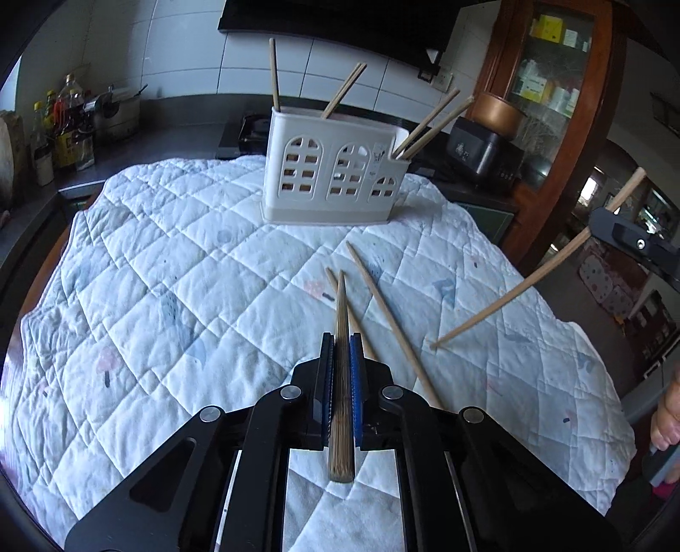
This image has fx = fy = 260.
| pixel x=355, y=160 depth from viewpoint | 30.1 centimetres |
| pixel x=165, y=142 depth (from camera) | 56.5 centimetres |
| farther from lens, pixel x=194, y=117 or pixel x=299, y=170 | pixel x=194, y=117 |
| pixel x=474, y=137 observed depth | 81.5 centimetres |
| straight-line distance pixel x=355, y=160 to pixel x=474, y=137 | 80.5 centimetres |
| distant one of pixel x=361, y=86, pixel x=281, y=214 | pixel x=361, y=86 |
